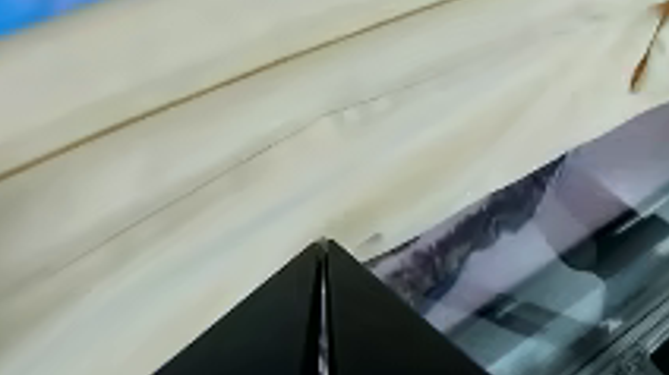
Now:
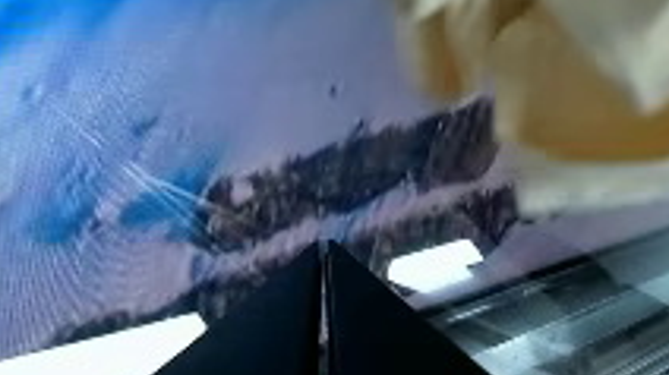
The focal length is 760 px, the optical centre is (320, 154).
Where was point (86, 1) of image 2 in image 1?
out of view
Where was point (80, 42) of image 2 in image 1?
out of view
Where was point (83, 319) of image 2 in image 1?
out of view
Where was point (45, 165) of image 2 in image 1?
out of view
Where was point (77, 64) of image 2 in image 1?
out of view
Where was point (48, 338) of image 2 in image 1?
out of view
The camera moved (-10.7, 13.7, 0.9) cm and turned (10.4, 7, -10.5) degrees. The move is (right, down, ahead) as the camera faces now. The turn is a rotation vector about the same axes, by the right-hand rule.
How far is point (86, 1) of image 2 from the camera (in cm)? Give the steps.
In image 1: out of view, so can't triangulate
Depth ≈ 23.2 cm
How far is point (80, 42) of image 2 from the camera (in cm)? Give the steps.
In image 1: out of view, so can't triangulate
Depth ≈ 23.6 cm
